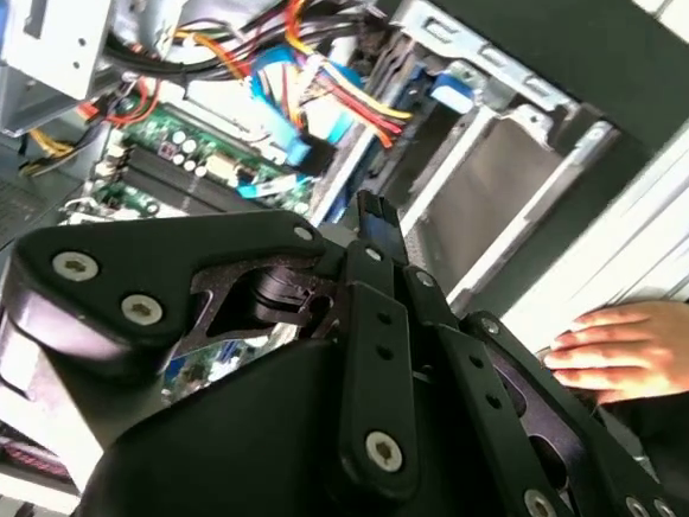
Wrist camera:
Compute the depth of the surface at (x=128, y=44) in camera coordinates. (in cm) 27.8 cm
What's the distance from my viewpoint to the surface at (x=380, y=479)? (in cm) 6.1 cm
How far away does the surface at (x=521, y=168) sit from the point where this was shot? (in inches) 10.8 in
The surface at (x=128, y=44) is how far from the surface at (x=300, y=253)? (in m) 0.239 m
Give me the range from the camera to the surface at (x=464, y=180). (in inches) 13.9 in
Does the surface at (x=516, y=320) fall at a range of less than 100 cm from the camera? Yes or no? yes
